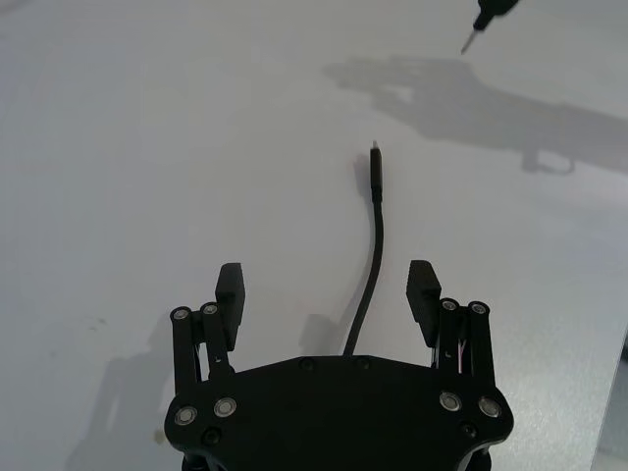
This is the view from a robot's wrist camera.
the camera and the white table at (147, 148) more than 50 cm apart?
No
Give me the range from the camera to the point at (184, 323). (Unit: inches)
Approximately 5.5 in
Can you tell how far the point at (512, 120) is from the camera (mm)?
Approximately 302 mm
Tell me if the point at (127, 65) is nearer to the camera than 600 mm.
Yes
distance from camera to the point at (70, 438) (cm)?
Approximately 18.5 cm
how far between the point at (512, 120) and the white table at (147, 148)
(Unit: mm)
Approximately 278 mm
